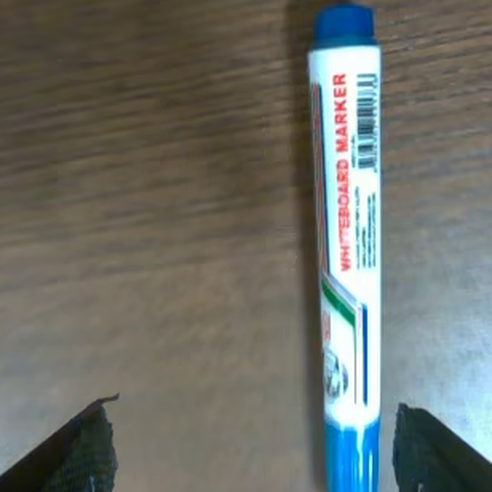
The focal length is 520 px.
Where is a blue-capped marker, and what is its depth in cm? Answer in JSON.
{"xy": [345, 67], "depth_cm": 10.7}
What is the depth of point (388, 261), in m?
0.138
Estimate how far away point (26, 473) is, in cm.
6.7
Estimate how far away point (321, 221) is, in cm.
12.0
